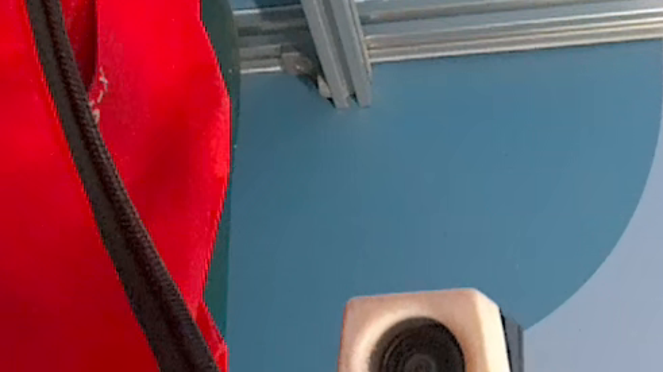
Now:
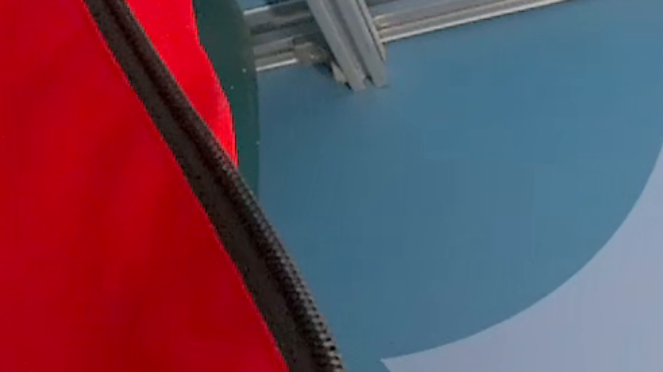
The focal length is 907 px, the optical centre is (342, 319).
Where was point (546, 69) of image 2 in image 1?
[530, 111]
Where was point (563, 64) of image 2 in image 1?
[548, 108]
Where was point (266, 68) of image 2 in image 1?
[251, 71]
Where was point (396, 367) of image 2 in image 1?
hidden
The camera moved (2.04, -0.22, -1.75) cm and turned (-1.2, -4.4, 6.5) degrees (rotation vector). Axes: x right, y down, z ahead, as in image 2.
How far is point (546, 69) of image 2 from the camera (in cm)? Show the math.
Same point in image 1: (530, 111)
Lens distortion: small, but non-square pixels can throw off triangulation
Depth by eye ~ 67.3 cm
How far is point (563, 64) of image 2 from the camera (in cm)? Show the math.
Same point in image 1: (548, 108)
Lens distortion: small, but non-square pixels can throw off triangulation
Depth by eye ~ 66.9 cm
